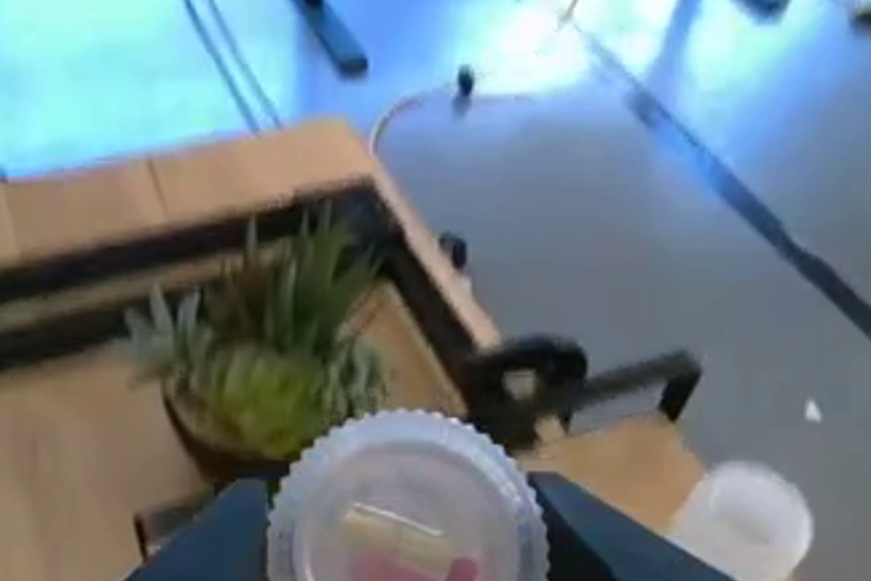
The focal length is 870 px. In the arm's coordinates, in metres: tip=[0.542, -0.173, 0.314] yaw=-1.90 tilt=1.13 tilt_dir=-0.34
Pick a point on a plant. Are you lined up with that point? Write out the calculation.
Plant: at (261, 362)
Going straight down, the gripper lands at: (401, 512)
Error right in the image ~ -0.034 m
Error up in the image ~ 0.235 m
Image right, in the arm's axes = (cos(yaw), sin(yaw)) = (cos(-1.90), sin(-1.90)) = (-0.323, -0.946)
Image up, in the arm's axes = (-sin(yaw), cos(yaw)) = (0.946, -0.323)
Move = error right * image right + error up * image up = -0.034 * (-0.323, -0.946) + 0.235 * (0.946, -0.323) = (0.233, -0.044) m
Target = tip + move = (0.542, -0.173) + (0.233, -0.044) = (0.775, -0.217) m
Distance to move = sqrt(0.233**2 + (-0.044)**2) = 0.237 m
Lined up (within 0.02 m)? 0.237 >= 0.02, so no
